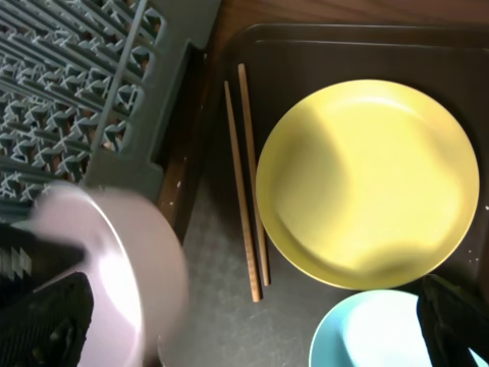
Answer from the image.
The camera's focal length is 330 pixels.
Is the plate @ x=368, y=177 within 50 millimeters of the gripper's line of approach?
no

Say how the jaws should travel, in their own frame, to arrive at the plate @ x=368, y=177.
right: 107 millimeters, down: 52 millimeters, forward: 207 millimeters

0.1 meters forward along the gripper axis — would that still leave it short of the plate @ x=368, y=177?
yes

